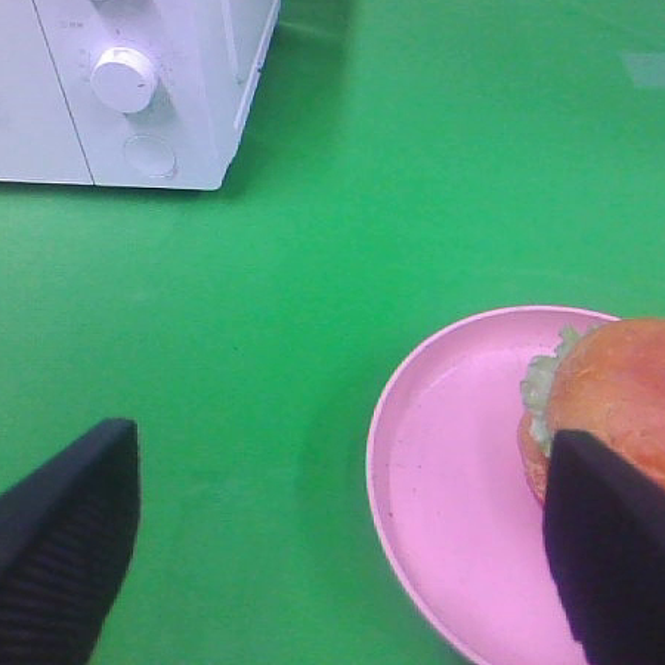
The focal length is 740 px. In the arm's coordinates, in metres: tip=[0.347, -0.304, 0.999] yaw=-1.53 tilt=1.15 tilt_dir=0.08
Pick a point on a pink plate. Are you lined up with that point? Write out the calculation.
Pink plate: at (448, 473)
Spot straight below the gripper: below the picture
Offset right in the picture ~ 0.040 m
Offset up in the picture ~ 0.135 m
Picture right, in the arm's axes = (cos(yaw), sin(yaw)) = (cos(-1.53), sin(-1.53)) = (0.041, -0.999)
Picture up, in the arm's axes = (-sin(yaw), cos(yaw)) = (0.999, 0.041)
Move = offset right * picture right + offset up * picture up = 0.040 * (0.041, -0.999) + 0.135 * (0.999, 0.041) = (0.137, -0.034) m
Target = tip + move = (0.347, -0.304) + (0.137, -0.034) = (0.484, -0.338) m
Distance to move = sqrt(0.137**2 + (-0.034)**2) = 0.141 m
Lined up (within 0.02 m)? 0.141 >= 0.02, so no
